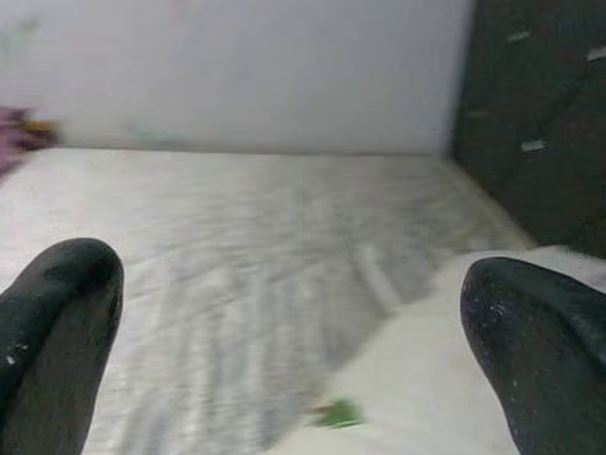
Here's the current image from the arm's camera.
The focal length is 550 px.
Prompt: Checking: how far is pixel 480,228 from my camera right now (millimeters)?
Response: Roughly 1078 millimeters.

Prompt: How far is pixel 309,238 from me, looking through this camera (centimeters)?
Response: Roughly 100.6 centimeters.

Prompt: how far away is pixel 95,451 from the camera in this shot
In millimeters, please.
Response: Roughly 548 millimeters.

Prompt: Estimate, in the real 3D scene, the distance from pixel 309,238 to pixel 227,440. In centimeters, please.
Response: Roughly 48.7 centimeters.

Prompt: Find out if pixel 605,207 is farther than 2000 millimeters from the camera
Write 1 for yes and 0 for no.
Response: 0

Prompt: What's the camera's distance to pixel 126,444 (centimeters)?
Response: Roughly 55.9 centimeters.

